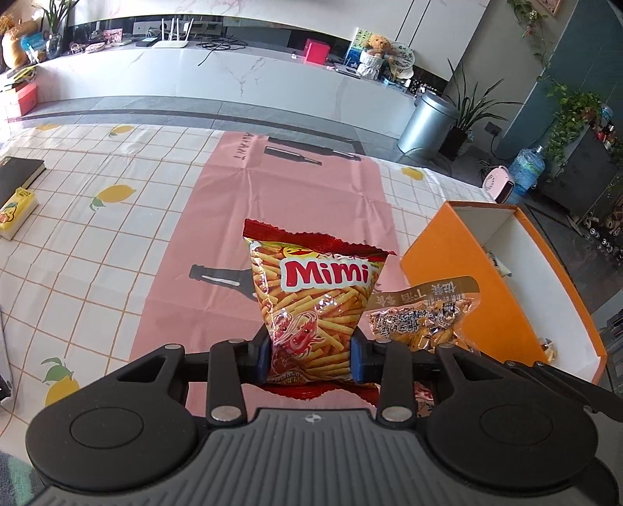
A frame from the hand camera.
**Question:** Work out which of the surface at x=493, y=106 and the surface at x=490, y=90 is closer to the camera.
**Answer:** surface at x=490, y=90

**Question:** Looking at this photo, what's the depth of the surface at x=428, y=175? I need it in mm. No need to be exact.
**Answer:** 580

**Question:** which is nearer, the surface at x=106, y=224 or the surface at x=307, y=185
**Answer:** surface at x=106, y=224

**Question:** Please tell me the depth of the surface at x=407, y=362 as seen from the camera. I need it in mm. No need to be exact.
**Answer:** 84

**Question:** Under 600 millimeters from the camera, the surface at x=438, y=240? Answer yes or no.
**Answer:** Yes

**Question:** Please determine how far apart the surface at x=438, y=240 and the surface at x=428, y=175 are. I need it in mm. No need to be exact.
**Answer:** 335

